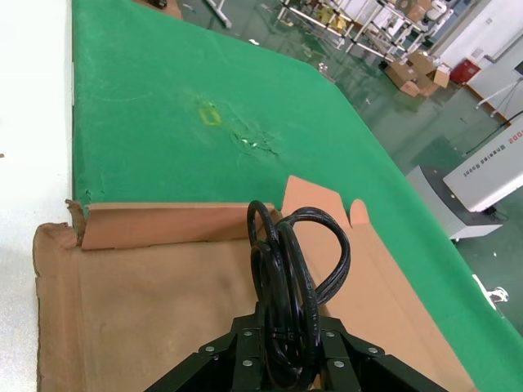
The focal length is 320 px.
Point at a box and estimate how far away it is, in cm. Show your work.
Location: (402, 75)
Endpoints: (390, 63), (418, 91)
Size in pixels = √((418 - 390)² + (91 - 63)²) = 40 px
True size ≈ 55.4 cm
Depth = focal length × true size / size in pixels = 320 × 55.4 / 40 = 443.2 cm
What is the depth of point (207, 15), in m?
3.02
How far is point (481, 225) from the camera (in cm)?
200.0
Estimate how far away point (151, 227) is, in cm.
27.0
